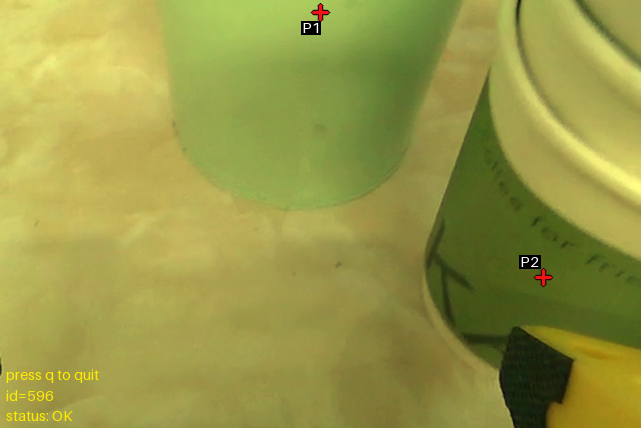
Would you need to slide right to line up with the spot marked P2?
Yes
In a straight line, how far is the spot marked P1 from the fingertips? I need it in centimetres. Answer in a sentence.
The gap from the gripper tips to the spot marked P1 is around 8.1cm.
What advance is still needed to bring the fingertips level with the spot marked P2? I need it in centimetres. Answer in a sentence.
Ignoring sideways offset, the spot marked P2 is ahead of the fingertips along the gripper's pointing direction by 1.9cm.
